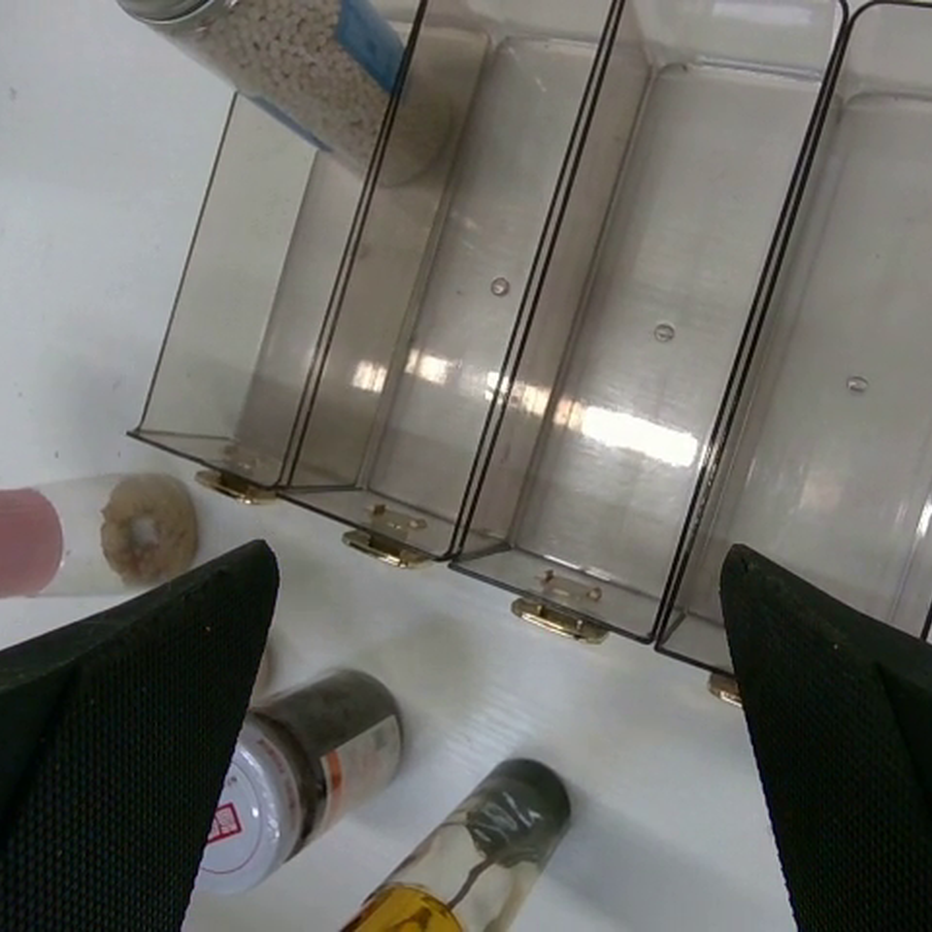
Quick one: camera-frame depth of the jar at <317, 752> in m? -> around 0.298 meters
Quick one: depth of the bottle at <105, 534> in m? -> around 0.350 meters
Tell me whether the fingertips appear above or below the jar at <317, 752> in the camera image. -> above
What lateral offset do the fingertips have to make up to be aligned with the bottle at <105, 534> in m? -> 0.190 meters to the left
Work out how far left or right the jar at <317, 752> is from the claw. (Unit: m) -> 0.076 meters to the left
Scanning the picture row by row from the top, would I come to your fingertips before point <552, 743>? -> yes
